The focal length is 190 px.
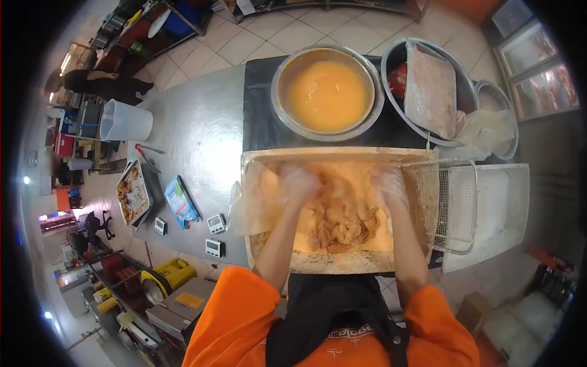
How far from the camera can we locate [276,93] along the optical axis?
474 millimetres

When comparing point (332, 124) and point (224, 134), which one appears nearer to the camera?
point (332, 124)

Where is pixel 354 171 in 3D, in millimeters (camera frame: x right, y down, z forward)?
(156, -60, 560)

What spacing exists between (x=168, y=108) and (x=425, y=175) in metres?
1.064

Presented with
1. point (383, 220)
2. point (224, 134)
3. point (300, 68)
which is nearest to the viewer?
point (300, 68)

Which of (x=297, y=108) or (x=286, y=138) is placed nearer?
(x=297, y=108)

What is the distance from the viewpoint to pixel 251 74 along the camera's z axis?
1.916 feet

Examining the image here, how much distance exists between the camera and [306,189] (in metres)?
0.454

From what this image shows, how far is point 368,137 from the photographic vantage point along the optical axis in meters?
0.574

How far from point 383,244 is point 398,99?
461 millimetres

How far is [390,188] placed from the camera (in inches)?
16.80

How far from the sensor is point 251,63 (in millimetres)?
579

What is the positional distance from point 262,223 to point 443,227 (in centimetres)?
50.7

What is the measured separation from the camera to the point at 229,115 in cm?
62.6

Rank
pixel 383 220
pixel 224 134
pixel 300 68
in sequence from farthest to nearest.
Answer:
pixel 224 134 → pixel 383 220 → pixel 300 68

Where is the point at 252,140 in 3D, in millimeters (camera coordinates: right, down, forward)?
(-176, -176, 622)

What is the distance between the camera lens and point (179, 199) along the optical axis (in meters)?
0.654

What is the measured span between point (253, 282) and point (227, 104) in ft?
2.037

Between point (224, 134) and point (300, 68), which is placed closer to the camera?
point (300, 68)

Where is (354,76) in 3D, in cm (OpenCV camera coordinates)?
(15.9, -35.4, 49.0)

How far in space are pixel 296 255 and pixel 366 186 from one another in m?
0.300

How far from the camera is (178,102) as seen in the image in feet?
2.135

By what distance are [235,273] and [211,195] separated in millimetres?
416
